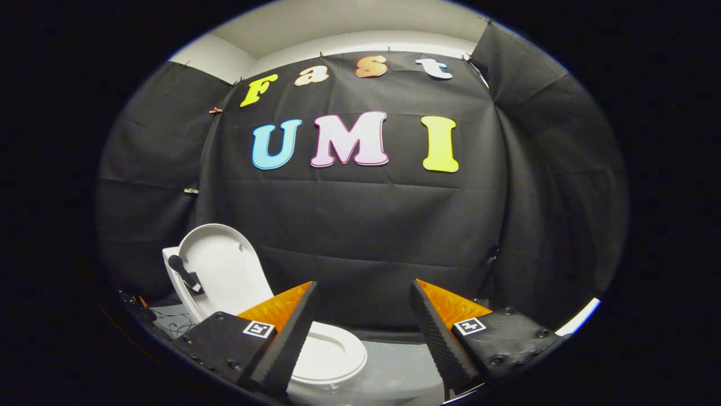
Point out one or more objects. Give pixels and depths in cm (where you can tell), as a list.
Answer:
- white toilet (329, 355)
- pale wall (338, 43)
- toilet lid (225, 271): 45.2 cm
- small dark fitting (183, 272)

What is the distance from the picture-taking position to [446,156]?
723 millimetres

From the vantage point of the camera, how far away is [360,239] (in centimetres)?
77.6

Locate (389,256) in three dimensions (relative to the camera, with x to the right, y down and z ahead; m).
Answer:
(0.100, 0.221, 0.752)

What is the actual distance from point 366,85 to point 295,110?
1.463 ft

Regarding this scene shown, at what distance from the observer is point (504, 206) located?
66.4 cm

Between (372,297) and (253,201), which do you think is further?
(253,201)

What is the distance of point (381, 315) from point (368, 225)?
508mm

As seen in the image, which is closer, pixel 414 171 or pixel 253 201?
pixel 414 171

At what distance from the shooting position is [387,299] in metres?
0.74

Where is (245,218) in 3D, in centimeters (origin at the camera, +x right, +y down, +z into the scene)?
(-68.9, 5.3, 89.6)

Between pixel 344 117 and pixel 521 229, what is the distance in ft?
3.35

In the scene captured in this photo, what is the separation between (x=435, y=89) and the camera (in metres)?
0.74

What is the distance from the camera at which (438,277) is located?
71.1 cm

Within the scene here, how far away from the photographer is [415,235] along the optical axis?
2.418 ft

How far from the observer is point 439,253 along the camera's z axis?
2.347 feet

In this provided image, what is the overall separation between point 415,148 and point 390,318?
91.0cm

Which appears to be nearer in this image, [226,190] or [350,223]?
[350,223]
